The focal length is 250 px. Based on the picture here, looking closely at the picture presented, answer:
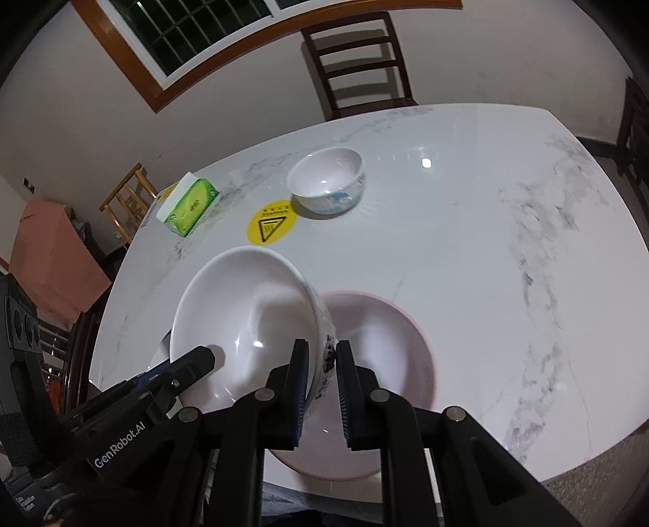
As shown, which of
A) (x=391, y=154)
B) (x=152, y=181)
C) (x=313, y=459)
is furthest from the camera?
(x=152, y=181)

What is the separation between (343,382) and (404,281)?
8.25 inches

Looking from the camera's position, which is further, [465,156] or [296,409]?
[465,156]

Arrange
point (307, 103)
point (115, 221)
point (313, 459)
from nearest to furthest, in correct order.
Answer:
point (313, 459) < point (307, 103) < point (115, 221)

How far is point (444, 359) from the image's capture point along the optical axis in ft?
0.716

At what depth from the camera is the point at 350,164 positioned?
1.151 ft

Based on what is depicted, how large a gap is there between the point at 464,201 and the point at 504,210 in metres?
0.062

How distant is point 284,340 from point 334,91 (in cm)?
113.8

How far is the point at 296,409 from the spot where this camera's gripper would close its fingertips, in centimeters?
5.8

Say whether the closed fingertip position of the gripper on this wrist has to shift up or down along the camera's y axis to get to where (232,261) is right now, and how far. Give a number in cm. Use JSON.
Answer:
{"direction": "up", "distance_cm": 4.9}

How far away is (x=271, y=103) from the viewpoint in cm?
93.1

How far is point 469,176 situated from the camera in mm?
309

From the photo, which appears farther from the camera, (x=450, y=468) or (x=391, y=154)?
(x=391, y=154)

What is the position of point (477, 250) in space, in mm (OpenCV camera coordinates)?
(189, -36, 256)

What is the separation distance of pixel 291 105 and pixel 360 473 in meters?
1.257

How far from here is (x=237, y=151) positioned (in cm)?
114.9

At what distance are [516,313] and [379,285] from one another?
0.166 m

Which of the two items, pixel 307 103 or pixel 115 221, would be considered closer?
pixel 307 103

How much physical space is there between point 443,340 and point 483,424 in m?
0.101

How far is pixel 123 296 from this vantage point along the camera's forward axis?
0.515 m

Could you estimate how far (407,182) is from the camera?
13.57 inches

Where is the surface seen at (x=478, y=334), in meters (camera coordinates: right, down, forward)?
(0.162, 0.056, 0.216)

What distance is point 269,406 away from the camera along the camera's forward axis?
7.1 centimetres

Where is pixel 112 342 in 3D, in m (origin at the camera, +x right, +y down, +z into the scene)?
(-0.520, 0.155, 0.449)

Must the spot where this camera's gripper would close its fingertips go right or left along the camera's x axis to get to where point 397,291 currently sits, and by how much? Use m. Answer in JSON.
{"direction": "right", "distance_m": 0.086}

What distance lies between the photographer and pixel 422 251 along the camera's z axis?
283 millimetres

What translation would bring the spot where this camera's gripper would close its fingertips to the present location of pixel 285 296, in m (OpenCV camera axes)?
(-0.025, -0.026, 0.037)
